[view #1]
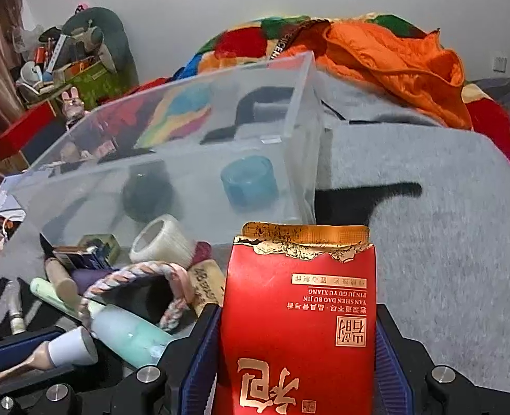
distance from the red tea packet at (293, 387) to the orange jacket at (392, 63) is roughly 49 cm
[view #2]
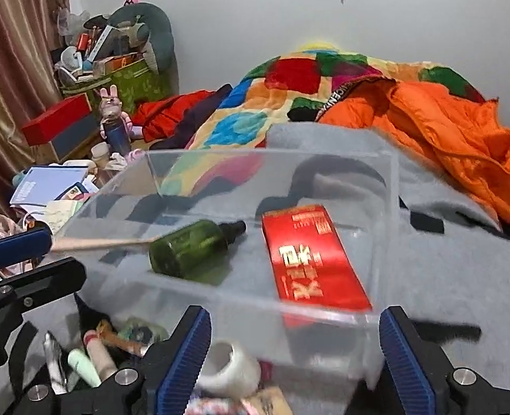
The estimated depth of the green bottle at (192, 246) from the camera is 25 cm.
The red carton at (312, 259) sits 23 cm from the camera.
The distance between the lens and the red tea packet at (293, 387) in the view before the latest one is 9 cm.
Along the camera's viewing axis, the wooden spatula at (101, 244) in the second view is 24 cm out.
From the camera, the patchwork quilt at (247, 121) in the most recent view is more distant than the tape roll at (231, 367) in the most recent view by 60 cm.
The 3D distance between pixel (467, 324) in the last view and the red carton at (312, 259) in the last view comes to 13 cm.
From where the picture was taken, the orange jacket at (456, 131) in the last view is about 42 cm away.
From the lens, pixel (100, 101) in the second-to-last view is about 141 cm away.
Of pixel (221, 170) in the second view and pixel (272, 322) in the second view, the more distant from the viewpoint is pixel (221, 170) in the second view.
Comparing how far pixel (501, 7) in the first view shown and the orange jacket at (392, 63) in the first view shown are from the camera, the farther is pixel (501, 7) in the first view shown.
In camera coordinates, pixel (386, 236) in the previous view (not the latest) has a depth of 18 cm.
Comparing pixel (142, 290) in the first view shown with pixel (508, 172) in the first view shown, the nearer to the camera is pixel (142, 290) in the first view shown.
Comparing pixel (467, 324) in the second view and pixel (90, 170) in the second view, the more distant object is pixel (90, 170) in the second view.
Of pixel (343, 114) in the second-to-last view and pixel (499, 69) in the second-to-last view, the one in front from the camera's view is pixel (343, 114) in the second-to-last view.
